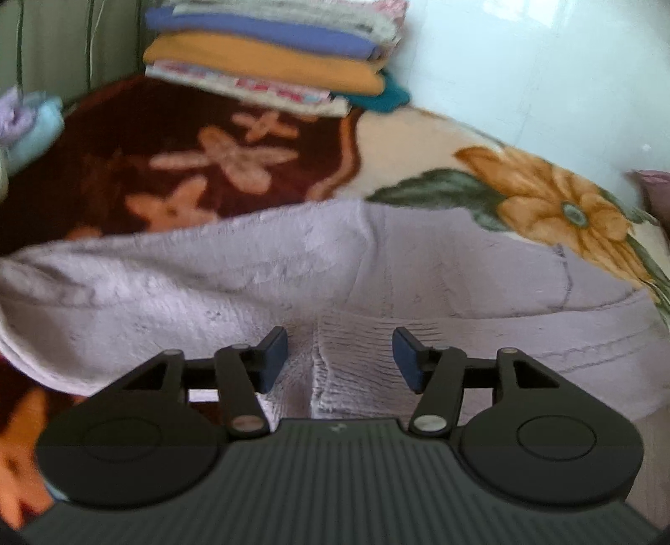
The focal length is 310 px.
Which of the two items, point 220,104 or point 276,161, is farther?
point 220,104

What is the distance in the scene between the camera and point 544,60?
51.9cm

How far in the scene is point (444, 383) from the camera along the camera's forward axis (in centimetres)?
7.7

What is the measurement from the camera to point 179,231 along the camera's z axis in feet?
0.718

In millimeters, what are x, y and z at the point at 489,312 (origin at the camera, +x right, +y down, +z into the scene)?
(117, 41, 221)

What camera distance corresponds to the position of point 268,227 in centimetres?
24.4

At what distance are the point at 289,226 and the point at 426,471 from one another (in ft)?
0.727

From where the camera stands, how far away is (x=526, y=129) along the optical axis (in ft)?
2.173

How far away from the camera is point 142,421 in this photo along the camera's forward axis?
53 millimetres

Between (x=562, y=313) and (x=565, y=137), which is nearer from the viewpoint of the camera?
(x=562, y=313)

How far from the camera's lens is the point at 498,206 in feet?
1.378

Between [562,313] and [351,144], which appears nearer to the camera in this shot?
[562,313]

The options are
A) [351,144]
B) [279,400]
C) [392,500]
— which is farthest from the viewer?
[351,144]

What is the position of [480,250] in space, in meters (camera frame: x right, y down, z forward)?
(0.134, -0.009, 0.277)

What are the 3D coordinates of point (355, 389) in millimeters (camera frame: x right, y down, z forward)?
(8, 61, 137)

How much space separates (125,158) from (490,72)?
2.488 feet

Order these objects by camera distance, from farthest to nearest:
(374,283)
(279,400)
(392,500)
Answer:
(374,283) → (279,400) → (392,500)

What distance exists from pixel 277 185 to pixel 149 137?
18.4 cm

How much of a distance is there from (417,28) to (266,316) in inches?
28.03

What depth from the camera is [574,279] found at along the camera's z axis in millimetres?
276

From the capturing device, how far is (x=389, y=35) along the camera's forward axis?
401mm

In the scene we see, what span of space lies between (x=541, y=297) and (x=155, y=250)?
1.079ft

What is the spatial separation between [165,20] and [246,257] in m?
0.528
